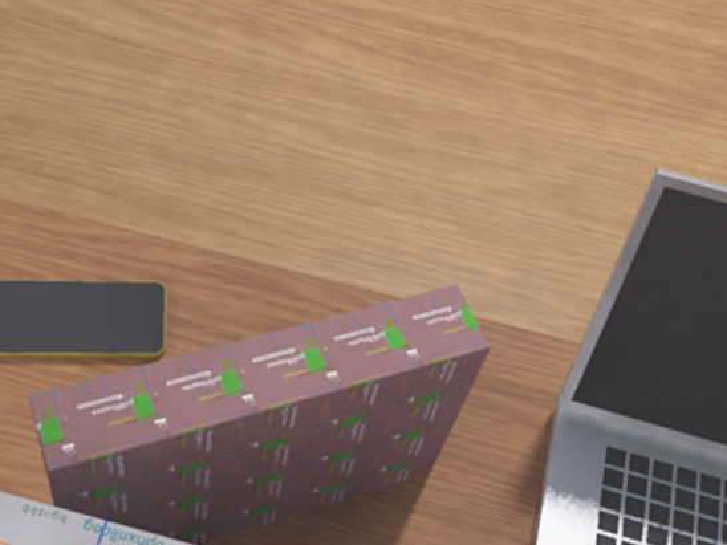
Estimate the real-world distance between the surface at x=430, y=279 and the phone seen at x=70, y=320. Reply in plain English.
That's roughly 94.5 centimetres.
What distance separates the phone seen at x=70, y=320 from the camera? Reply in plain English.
The phone seen at x=70, y=320 sits about 84.7 centimetres away.
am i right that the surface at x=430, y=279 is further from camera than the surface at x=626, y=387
yep
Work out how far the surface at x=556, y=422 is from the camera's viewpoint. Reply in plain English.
Close to 85.6 centimetres.
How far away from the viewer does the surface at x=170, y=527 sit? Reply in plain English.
It's 71.5 centimetres away.
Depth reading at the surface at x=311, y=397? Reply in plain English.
63.4 centimetres from the camera.
